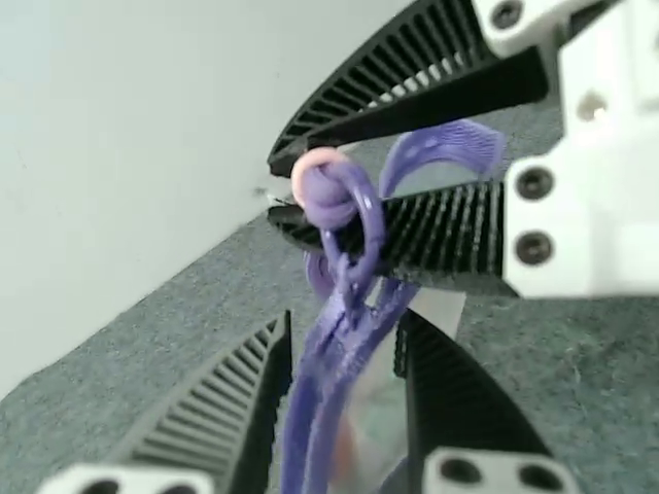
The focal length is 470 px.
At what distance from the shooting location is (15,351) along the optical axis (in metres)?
0.385

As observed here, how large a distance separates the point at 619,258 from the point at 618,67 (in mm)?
29

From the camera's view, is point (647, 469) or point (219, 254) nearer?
point (647, 469)

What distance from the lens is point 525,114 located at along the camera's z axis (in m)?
0.440

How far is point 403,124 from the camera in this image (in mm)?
116

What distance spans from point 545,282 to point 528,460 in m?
0.029

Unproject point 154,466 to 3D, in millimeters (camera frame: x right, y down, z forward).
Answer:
(-27, 37, 78)

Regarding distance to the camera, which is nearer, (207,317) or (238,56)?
(207,317)

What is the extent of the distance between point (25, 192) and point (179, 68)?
17.7cm

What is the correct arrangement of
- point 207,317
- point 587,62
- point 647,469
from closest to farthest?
1. point 587,62
2. point 647,469
3. point 207,317

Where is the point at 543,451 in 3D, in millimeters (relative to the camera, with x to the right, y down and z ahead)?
(37, 35, 78)

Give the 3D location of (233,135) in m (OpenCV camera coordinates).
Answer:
(-0.096, -0.117, 0.509)

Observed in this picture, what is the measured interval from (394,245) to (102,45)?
0.383 metres

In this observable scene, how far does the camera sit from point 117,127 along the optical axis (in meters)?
0.437

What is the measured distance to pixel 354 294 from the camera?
122 mm

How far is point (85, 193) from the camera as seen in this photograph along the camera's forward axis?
448mm

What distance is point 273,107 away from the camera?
523 mm

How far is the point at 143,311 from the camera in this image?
384 mm

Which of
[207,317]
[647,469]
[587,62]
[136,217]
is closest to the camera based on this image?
[587,62]

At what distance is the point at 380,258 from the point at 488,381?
36 millimetres

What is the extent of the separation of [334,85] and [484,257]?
0.196 ft

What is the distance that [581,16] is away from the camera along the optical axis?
0.085m

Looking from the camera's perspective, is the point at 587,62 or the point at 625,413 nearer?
the point at 587,62
